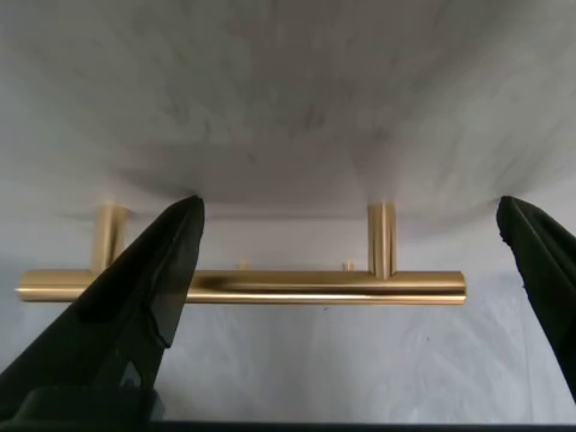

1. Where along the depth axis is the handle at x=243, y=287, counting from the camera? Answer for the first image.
134 millimetres.
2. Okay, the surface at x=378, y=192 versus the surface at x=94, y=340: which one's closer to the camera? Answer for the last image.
The surface at x=94, y=340.
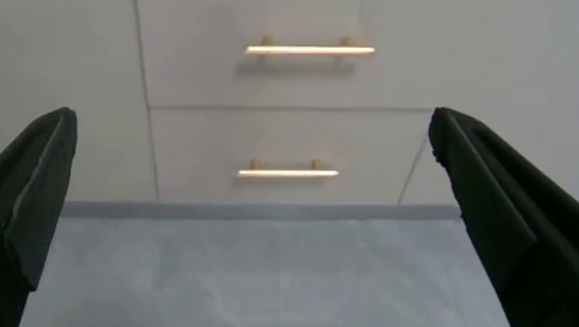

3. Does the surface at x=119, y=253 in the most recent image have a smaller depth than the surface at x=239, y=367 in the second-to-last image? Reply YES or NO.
NO.
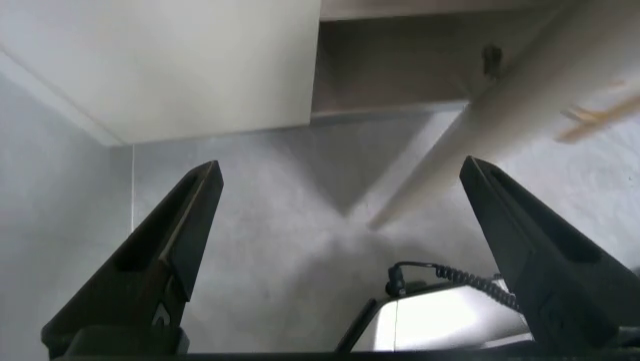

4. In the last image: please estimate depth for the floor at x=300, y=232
745 millimetres.
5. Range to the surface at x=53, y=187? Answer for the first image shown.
131 millimetres.
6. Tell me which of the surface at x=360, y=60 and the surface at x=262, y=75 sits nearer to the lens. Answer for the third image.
The surface at x=262, y=75.
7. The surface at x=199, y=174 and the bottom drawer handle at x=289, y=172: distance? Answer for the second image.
146 millimetres.
